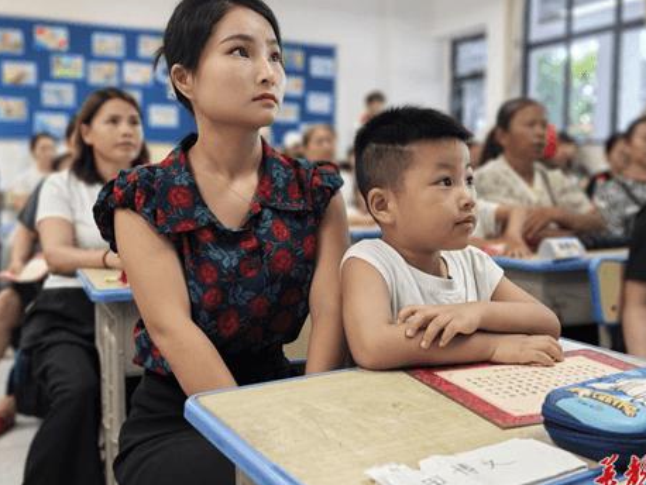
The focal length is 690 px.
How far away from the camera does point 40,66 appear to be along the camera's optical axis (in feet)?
22.1

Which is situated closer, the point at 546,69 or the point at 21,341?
the point at 21,341

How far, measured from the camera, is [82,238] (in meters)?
2.16

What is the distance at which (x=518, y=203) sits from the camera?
2647mm

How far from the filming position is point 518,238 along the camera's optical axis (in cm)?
238

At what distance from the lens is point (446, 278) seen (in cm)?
117

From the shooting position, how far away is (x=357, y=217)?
11.3 ft

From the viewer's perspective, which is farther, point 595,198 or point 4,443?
point 595,198

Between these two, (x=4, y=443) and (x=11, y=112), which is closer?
(x=4, y=443)

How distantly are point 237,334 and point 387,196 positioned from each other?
34cm

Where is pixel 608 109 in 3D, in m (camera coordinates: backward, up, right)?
(-6.75, 1.30, 2.77)

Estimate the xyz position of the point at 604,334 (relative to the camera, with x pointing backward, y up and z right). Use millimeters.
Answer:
(-1977, -259, 790)

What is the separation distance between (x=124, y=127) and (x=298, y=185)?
1164 mm

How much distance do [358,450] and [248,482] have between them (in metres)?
0.17

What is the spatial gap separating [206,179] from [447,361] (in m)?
0.50

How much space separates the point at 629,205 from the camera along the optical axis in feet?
9.76

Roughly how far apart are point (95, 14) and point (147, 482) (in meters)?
6.73

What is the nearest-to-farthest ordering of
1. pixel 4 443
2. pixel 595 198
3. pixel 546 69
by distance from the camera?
pixel 4 443 < pixel 595 198 < pixel 546 69

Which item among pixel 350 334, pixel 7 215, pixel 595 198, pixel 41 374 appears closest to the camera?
pixel 350 334

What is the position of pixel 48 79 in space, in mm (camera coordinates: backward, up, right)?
(-6805, 1638, -2759)

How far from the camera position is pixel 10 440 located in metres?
2.52

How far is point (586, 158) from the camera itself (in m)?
6.99

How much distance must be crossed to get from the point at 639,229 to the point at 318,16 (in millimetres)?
6880
